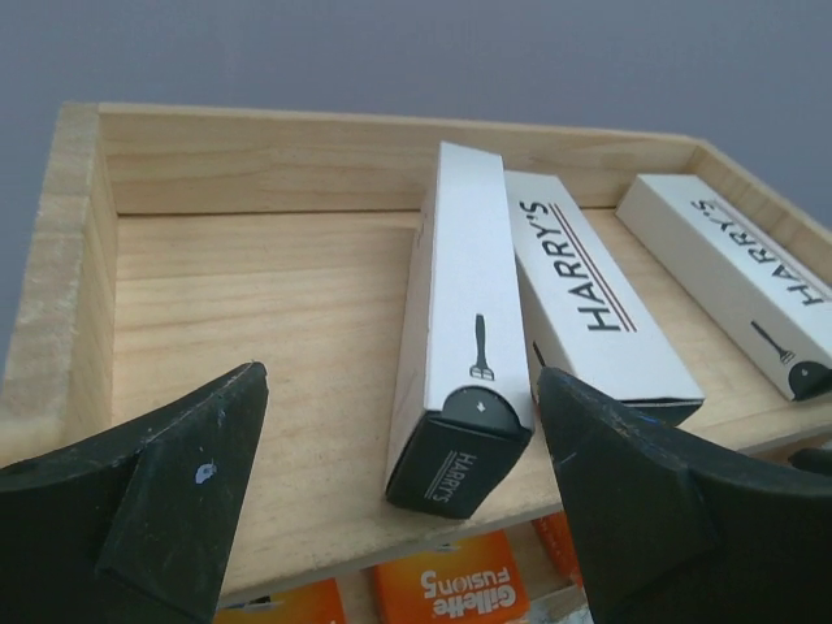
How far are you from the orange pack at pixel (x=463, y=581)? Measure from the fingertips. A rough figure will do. about 266 millimeters
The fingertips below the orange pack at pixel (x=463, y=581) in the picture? no
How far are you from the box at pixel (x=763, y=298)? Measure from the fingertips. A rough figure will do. about 230 millimeters
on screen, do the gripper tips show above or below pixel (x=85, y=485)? above
